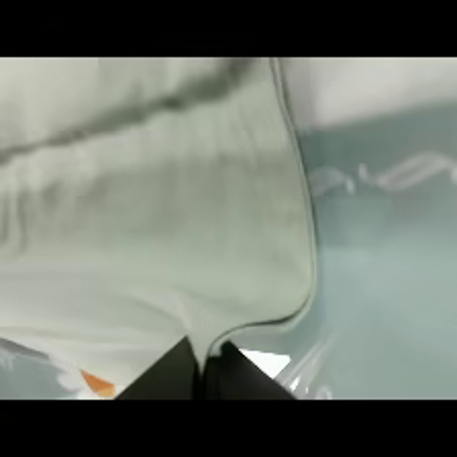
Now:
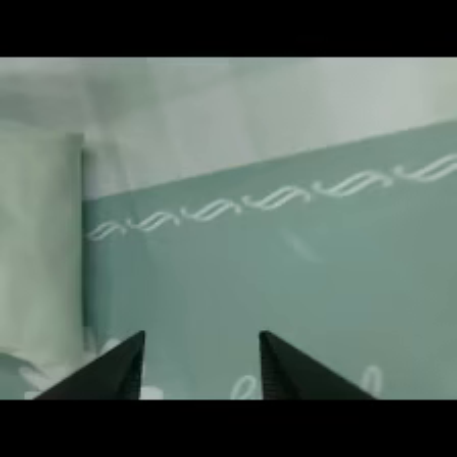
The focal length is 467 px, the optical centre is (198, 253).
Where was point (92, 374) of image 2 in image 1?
on the gripper
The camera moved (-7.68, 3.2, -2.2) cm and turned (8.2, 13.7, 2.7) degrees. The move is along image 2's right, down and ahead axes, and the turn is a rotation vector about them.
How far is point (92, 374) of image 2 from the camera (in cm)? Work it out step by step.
In image 1: it moves with the camera, so can't triangulate
Estimated depth ~ 14.6 cm
